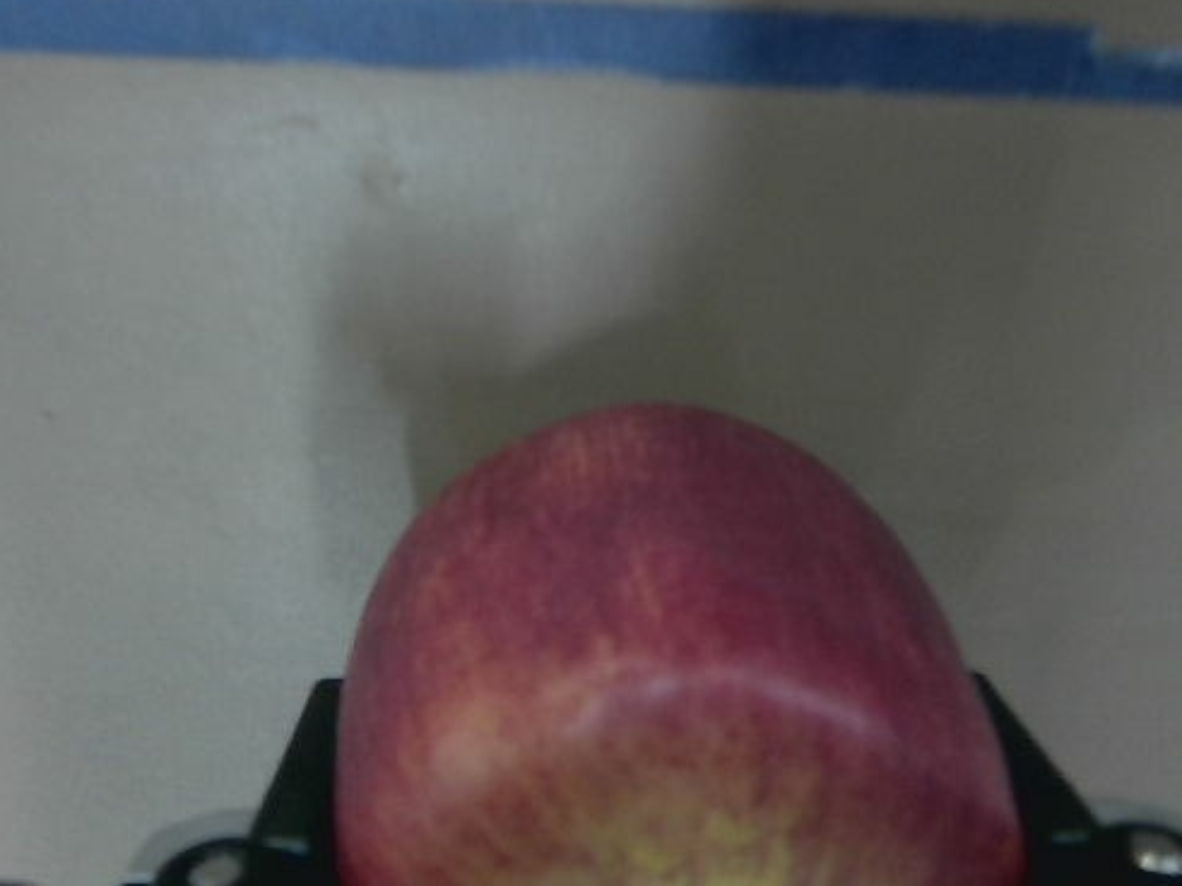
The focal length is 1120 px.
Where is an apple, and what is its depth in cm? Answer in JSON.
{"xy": [651, 663], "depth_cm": 11.3}
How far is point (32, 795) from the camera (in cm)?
18.4
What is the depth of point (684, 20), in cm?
14.0
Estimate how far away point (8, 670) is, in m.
0.17
